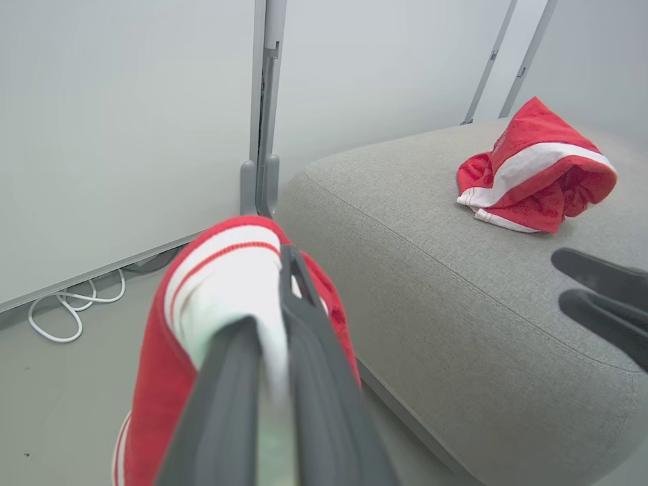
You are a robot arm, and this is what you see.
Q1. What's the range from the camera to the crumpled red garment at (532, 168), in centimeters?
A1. 39.5 centimeters.

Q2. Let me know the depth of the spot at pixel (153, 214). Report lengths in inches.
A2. 26.4 inches.

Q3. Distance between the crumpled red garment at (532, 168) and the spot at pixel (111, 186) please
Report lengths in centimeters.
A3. 66.4 centimeters.

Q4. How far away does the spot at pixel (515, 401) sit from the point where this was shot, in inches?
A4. 14.0 inches.

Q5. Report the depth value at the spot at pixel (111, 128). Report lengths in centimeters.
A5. 52.3 centimeters.

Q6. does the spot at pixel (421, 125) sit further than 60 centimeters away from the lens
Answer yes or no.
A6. Yes.

